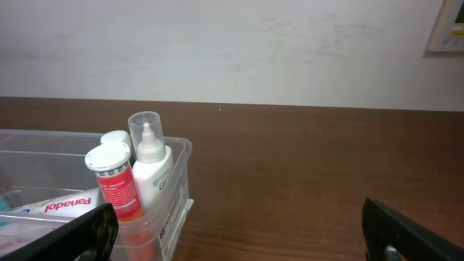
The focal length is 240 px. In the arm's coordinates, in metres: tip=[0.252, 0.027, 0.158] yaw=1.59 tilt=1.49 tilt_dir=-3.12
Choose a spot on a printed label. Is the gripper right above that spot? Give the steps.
Printed label: pixel (118, 185)
Where the gripper would land: below the picture
Gap right in the picture ≈ -0.095 m
Gap up in the picture ≈ 0.083 m
Picture right, in the arm's axes = (cos(yaw), sin(yaw)) = (cos(1.59), sin(1.59)) = (-0.019, 1.000)
Picture up, in the arm's axes = (-sin(yaw), cos(yaw)) = (-1.000, -0.019)
Move = gap right · picture right + gap up · picture up = -0.095 · (-0.019, 1.000) + 0.083 · (-1.000, -0.019) = (-0.081, -0.097) m
Goal = tip + move = (0.252, 0.027) + (-0.081, -0.097) = (0.171, -0.070) m
Distance to move = √((-0.081)² + (-0.097)²) = 0.126 m
Lined up (within 0.02 m)? 0.126 ≥ 0.02, so no
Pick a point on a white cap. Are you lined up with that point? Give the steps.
White cap: pixel (150, 148)
Where the gripper would land: below the picture
Gap right in the picture ≈ -0.081 m
Gap up in the picture ≈ 0.132 m
Picture right, in the arm's axes = (cos(yaw), sin(yaw)) = (cos(1.59), sin(1.59)) = (-0.019, 1.000)
Picture up, in the arm's axes = (-sin(yaw), cos(yaw)) = (-1.000, -0.019)
Move = gap right · picture right + gap up · picture up = -0.081 · (-0.019, 1.000) + 0.132 · (-1.000, -0.019) = (-0.130, -0.084) m
Goal = tip + move = (0.252, 0.027) + (-0.130, -0.084) = (0.122, -0.057) m
Distance to move = √((-0.130)² + (-0.084)²) = 0.155 m
Lined up (within 0.02 m)? 0.155 ≥ 0.02, so no
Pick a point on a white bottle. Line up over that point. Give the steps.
White bottle: pixel (152, 169)
Where the gripper would land: below the picture
Gap right in the picture ≈ -0.080 m
Gap up in the picture ≈ 0.122 m
Picture right, in the arm's axes = (cos(yaw), sin(yaw)) = (cos(1.59), sin(1.59)) = (-0.019, 1.000)
Picture up, in the arm's axes = (-sin(yaw), cos(yaw)) = (-1.000, -0.019)
Move = gap right · picture right + gap up · picture up = -0.080 · (-0.019, 1.000) + 0.122 · (-1.000, -0.019) = (-0.120, -0.082) m
Goal = tip + move = (0.252, 0.027) + (-0.120, -0.082) = (0.132, -0.055) m
Distance to move = √((-0.120)² + (-0.082)²) = 0.145 m
Lined up already (within 0.02 m)? 0.145 ≥ 0.02, so no
